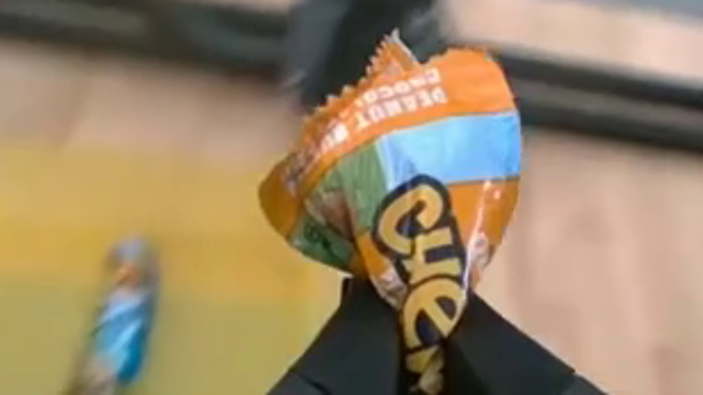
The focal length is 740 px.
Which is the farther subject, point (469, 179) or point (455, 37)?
point (455, 37)

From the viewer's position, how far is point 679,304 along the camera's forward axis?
52.5 centimetres

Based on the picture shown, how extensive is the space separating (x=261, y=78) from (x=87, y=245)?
197 millimetres

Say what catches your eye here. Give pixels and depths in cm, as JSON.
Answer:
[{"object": "orange-brown granola bar", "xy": [402, 163], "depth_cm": 9.6}]

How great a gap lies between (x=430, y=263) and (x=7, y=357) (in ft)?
1.306

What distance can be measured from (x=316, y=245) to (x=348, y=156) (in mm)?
15

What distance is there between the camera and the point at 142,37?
576 millimetres

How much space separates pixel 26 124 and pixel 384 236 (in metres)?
0.492

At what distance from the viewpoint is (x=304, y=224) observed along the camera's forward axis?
0.349 ft

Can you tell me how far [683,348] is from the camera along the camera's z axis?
0.503 metres

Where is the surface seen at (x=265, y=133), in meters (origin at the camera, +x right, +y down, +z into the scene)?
(-0.065, -0.048, 0.556)

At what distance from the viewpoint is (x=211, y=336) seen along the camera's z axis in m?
0.449

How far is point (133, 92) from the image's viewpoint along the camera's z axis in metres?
0.557

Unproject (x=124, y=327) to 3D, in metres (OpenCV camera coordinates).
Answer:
(-0.130, 0.074, 0.416)

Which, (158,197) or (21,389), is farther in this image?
(158,197)

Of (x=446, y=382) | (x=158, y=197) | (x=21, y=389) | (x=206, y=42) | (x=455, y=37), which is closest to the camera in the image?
(x=446, y=382)

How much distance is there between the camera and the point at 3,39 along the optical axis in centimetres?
56.9

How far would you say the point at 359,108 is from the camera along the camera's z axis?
104mm
